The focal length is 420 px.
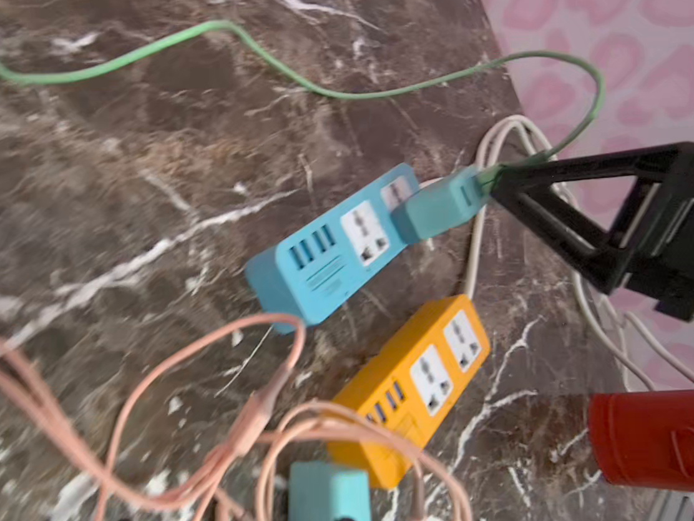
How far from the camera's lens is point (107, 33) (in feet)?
0.74

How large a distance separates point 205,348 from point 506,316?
0.33 m

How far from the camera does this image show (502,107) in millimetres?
583

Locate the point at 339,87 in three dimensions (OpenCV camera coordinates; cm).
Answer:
(-1.0, -13.1, 36.7)

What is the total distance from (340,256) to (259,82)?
134 millimetres

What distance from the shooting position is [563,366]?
1.686 feet

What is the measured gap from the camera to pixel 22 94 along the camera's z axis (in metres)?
0.18

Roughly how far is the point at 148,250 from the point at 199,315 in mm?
43

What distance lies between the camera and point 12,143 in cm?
17.2

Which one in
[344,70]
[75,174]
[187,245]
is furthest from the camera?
[344,70]

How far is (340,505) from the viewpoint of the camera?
0.678 ft

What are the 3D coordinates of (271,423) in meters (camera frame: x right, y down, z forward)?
(-0.044, 0.089, 0.236)

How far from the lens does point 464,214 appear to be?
0.954 feet

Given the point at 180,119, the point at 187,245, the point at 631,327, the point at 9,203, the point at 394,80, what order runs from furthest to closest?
the point at 631,327 → the point at 394,80 → the point at 180,119 → the point at 187,245 → the point at 9,203

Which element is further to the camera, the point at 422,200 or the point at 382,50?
the point at 382,50

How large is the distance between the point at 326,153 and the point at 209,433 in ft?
0.69

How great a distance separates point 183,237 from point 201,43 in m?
0.13

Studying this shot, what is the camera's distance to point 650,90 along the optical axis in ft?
2.03

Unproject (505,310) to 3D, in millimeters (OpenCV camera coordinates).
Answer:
(146, 48, 461)

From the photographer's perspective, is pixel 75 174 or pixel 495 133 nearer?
pixel 75 174

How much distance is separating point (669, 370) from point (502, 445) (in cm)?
37.5

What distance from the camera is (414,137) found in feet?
1.40

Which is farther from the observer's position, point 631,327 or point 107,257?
point 631,327
